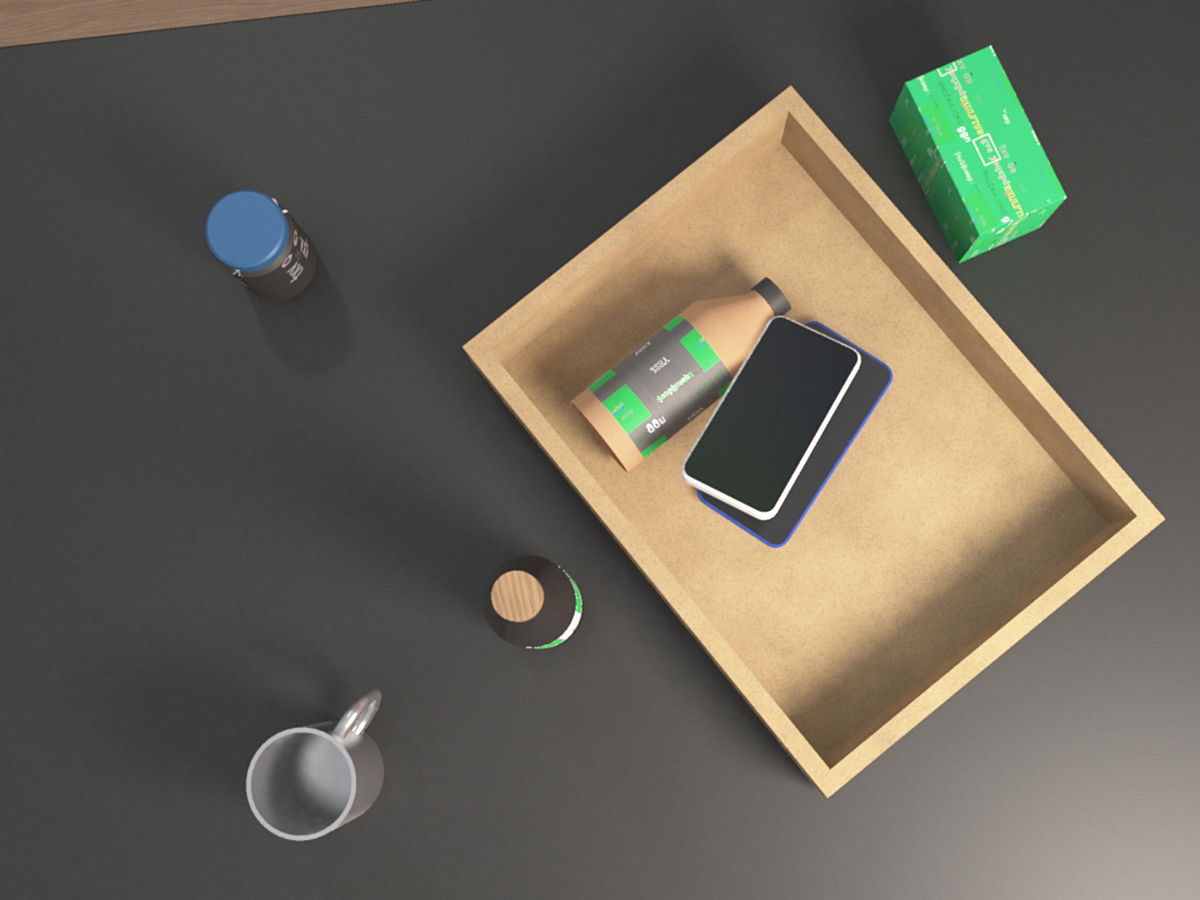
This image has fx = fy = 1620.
The box at pixel (975,154) appears at a camera distance of 1137 mm.
Along the camera's viewing axis, the mug at pixel (317,774) is 1176 mm out.
The bottle at pixel (676,373) has a depth from the camera of 1139 mm.
The distance between the camera and the jar at pixel (260,244) comes out to 1127 mm.
